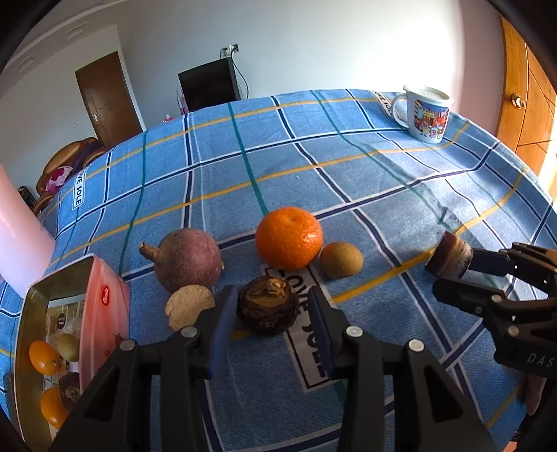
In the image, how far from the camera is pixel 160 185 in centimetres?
26.1

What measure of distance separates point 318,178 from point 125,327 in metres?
0.236

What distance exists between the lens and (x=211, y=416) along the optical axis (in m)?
0.088

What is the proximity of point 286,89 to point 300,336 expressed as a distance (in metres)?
1.476

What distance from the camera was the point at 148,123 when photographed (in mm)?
3020

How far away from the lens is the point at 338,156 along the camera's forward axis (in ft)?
0.827

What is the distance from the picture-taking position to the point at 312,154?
260 millimetres

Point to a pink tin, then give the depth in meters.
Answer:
(104, 313), 0.109 meters

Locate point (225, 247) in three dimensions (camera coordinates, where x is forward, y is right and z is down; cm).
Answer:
(17.4, -3.9, 0.8)

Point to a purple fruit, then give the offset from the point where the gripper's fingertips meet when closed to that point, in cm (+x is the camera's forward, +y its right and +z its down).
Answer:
(190, 259), offset (-0.8, -5.0, -2.2)

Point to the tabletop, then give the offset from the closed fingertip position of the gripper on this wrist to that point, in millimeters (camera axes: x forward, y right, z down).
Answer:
(348,167), offset (104, 92, -120)

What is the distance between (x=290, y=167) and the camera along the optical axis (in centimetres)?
24.5

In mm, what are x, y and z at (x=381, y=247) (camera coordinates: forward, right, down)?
(154, 87, 7)

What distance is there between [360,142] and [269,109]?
6.19 inches

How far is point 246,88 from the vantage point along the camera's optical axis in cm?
132.3

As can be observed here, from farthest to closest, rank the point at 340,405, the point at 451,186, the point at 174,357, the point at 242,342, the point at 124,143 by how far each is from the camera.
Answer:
the point at 124,143 → the point at 451,186 → the point at 242,342 → the point at 340,405 → the point at 174,357

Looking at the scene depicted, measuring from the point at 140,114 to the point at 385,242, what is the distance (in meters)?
4.609

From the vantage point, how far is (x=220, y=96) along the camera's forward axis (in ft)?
4.366

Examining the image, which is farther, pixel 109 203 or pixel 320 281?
pixel 109 203

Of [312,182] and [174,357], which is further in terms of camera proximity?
[312,182]

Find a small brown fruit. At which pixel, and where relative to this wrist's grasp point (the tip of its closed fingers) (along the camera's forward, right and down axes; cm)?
(341, 260), offset (0.0, 4.4, -2.1)

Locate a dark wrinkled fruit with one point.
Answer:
(268, 305)
